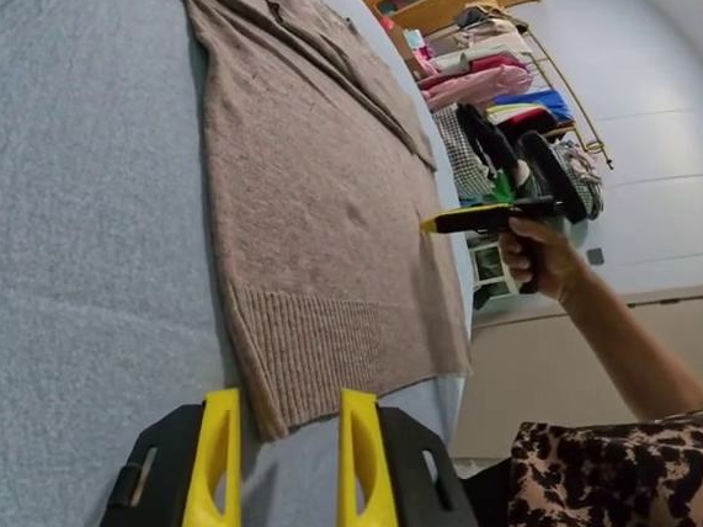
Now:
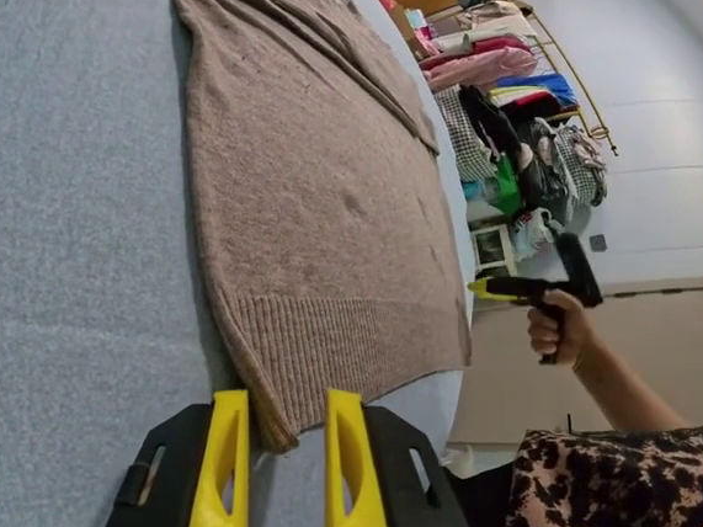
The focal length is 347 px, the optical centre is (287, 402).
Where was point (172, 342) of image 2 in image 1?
[191, 329]
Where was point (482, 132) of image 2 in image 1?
[479, 150]
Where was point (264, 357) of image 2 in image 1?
[274, 349]
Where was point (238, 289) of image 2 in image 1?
[250, 285]
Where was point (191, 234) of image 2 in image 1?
[208, 233]
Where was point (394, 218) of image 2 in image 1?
[394, 229]
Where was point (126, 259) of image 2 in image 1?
[150, 251]
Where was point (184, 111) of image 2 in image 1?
[201, 123]
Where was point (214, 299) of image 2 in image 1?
[226, 294]
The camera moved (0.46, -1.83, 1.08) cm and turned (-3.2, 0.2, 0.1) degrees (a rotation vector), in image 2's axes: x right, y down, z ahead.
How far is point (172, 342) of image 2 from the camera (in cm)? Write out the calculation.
Same point in image 1: (191, 329)
Lens distortion: small
Corrected for the turn = (191, 329) rotated by (3.2, -0.2, -0.1) degrees = (188, 309)
Shift in y = 309 - 342 = -33 px
Pixels from centre = 309 - 402 = -93 px
Depth = (focal length * move down - pixels from centre * move ahead) / shift = (347 * (-1.83) - (-93) * 1.08) / (-33) = (-635.01 - (-100.44)) / (-33) = -534.57 / (-33) = 16.2 cm
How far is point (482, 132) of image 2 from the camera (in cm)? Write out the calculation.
Same point in image 1: (479, 150)
Lens distortion: too large to triangulate
Estimated depth ≈ 122.4 cm
